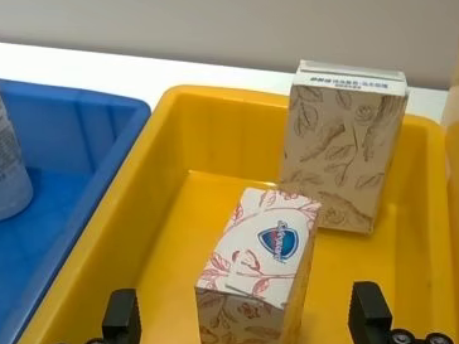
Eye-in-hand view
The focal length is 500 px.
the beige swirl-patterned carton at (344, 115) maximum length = 102 mm
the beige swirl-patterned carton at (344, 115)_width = 61 mm
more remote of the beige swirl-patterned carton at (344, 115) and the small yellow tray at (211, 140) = The small yellow tray
